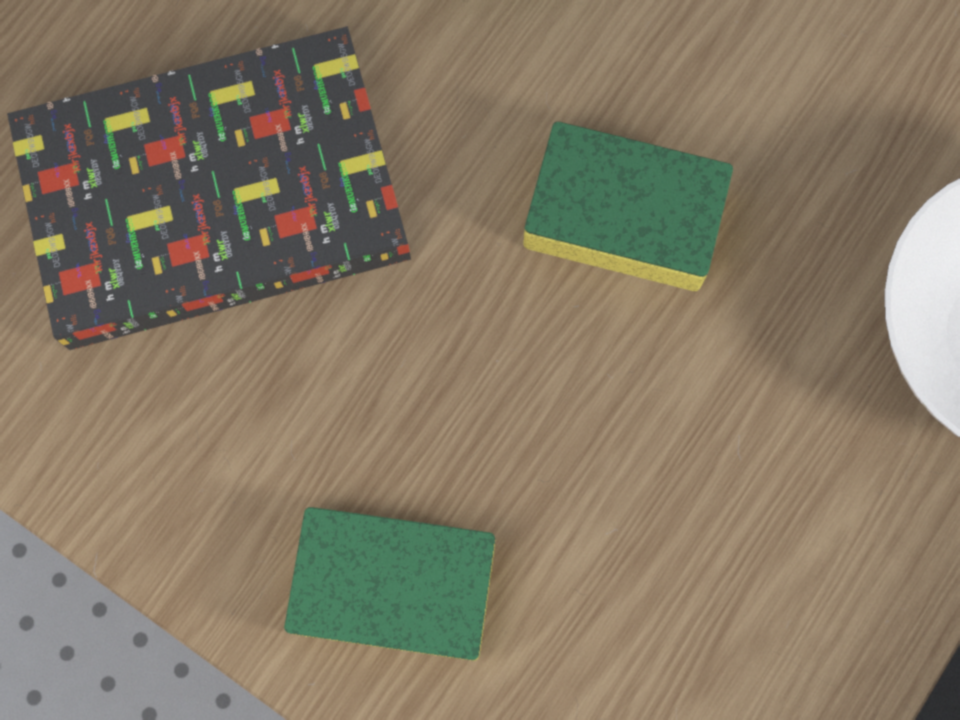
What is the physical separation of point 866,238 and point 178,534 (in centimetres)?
45.1

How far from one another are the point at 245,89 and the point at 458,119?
133 millimetres

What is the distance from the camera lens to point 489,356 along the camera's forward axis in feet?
2.605

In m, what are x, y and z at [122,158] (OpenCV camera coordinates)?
(-0.215, -0.121, 0.793)

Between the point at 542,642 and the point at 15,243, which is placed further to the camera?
the point at 15,243

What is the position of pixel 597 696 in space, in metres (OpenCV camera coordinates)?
(0.067, 0.191, 0.747)

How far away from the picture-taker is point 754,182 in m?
0.818

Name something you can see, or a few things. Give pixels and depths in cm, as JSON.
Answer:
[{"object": "sponge", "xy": [390, 583], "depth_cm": 73.7}]

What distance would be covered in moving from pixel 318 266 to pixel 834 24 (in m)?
0.365

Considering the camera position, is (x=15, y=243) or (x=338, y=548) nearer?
(x=338, y=548)

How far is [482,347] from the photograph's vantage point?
795 mm

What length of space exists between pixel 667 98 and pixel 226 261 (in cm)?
29.3

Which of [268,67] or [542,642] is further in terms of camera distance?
[268,67]

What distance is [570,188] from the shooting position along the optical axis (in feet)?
2.561

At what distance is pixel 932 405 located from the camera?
2.377 ft

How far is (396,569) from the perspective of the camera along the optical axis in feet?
2.422

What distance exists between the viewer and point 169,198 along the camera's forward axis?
0.787m

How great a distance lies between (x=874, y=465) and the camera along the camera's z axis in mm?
776
